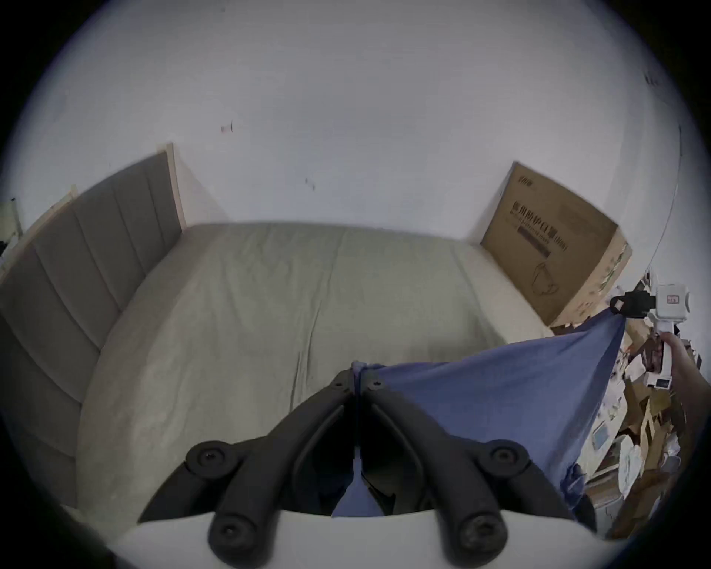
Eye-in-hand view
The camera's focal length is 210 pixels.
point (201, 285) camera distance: 49.7 cm.
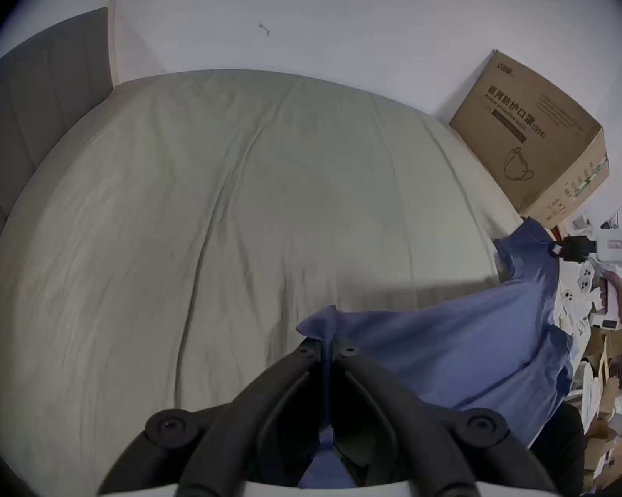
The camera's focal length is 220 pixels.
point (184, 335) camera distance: 18.0 cm.
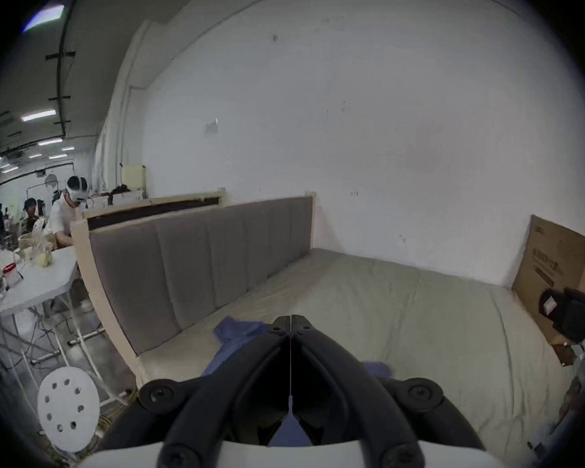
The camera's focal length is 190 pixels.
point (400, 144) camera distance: 89.0 cm.
